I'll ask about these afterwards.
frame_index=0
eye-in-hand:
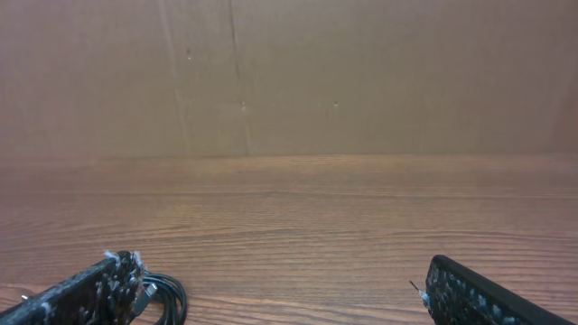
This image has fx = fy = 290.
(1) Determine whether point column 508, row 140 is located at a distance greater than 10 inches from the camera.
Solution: Yes.
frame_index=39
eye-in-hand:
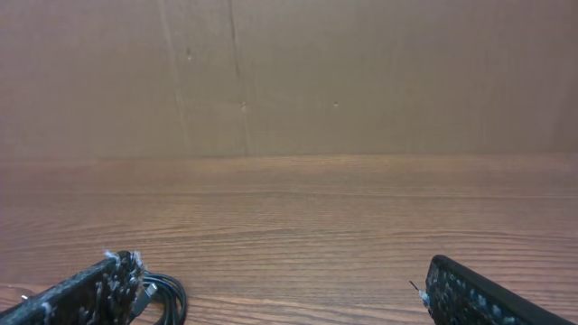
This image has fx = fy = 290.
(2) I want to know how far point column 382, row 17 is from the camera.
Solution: 20.3 inches.
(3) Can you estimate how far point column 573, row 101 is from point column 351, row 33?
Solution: 16.6 inches.
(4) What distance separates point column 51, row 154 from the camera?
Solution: 29.0 inches.
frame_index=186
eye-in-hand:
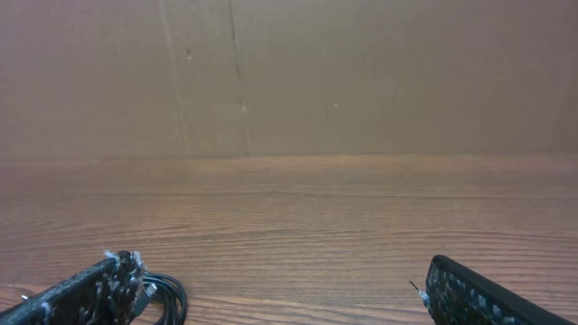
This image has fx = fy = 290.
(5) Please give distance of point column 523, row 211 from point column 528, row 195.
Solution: 2.0 inches.
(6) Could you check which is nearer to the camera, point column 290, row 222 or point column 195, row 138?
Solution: Point column 290, row 222.
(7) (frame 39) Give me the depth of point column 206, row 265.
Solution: 14.1 inches.
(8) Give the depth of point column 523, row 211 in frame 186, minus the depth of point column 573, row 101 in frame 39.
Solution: -4.7 inches.
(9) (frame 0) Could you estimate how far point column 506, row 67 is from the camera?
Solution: 20.5 inches.
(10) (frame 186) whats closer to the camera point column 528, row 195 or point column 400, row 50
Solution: Point column 528, row 195.
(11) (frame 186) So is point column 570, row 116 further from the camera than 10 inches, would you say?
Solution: Yes.
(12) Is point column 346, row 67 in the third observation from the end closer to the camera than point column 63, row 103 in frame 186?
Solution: Yes.
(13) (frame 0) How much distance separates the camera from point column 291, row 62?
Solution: 22.3 inches.
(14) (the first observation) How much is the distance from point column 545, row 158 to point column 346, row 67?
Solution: 16.3 inches.
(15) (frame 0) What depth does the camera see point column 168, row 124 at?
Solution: 25.8 inches.
